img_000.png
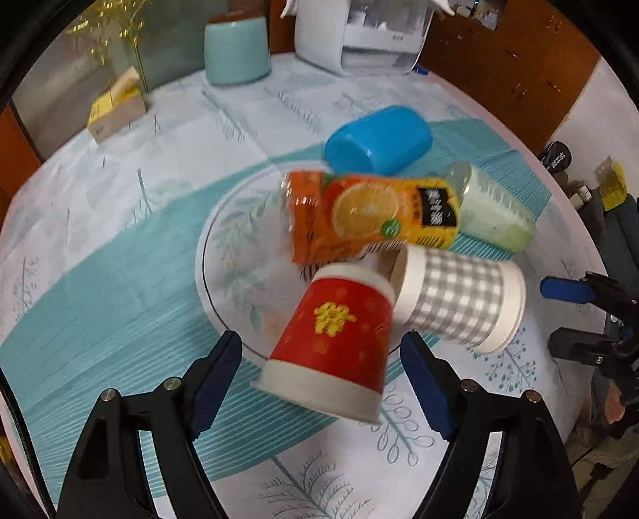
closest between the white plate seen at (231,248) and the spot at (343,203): the spot at (343,203)
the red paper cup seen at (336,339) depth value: 4 inches
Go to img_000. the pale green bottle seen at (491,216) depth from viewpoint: 7 inches
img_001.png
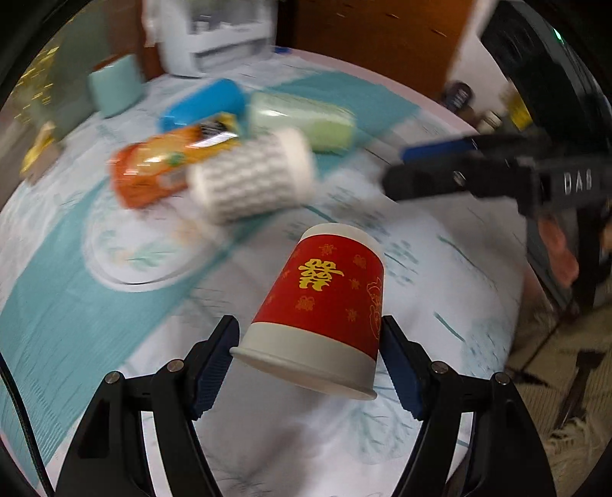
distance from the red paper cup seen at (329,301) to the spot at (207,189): 5 inches
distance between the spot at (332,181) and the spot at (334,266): 6 inches
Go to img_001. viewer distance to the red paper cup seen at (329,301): 4 inches
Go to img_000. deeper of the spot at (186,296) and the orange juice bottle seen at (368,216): the spot at (186,296)
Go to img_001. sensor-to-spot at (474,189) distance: 3 inches
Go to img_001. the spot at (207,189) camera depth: 6 inches
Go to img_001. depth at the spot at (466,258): 8 inches
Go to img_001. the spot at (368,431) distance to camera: 5 inches
